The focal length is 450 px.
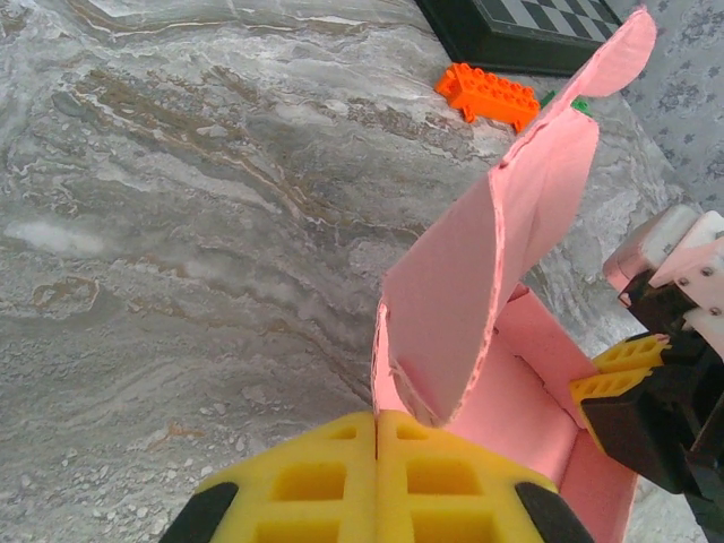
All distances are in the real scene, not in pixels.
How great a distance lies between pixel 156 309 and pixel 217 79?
0.482 feet

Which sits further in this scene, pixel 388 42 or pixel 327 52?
pixel 388 42

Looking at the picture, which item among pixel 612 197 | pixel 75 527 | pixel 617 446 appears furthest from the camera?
pixel 612 197

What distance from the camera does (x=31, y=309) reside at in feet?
0.543

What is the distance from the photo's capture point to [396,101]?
33.6 cm

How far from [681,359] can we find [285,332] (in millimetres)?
183

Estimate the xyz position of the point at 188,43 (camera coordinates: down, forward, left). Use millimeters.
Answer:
(-135, 259, 105)

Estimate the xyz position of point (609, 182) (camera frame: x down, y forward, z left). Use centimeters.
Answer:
(-9.3, 45.9, -25.2)

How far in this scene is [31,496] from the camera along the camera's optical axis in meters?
0.144

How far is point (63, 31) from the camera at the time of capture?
22.2 cm

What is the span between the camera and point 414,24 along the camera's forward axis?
0.400m

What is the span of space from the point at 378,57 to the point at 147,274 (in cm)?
25.5

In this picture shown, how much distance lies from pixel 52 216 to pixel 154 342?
2.66 inches

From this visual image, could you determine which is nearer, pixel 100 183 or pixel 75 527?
pixel 75 527

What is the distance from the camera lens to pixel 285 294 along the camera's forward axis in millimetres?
221

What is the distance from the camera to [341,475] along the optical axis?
0.070 meters

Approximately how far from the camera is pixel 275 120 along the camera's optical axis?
0.267 m
